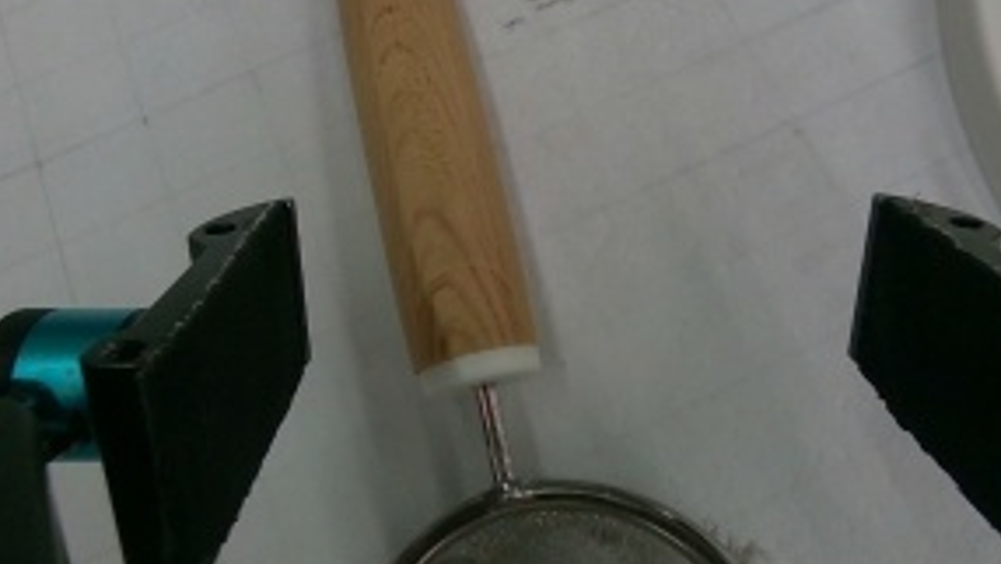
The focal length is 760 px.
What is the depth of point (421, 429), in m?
0.13
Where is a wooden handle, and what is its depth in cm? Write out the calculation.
Location: (421, 110)
Endpoints: (360, 118), (476, 93)
Size in the image = sqrt((476 - 360)**2 + (118 - 93)**2) = 119 px
Actual size ~ 2.1 cm
Depth = focal length * actual size / size in the image = 760 * 2.1 / 119 = 13.4 cm
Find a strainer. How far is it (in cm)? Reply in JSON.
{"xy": [558, 555], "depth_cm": 12.5}
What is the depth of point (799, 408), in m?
0.13
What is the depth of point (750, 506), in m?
0.13
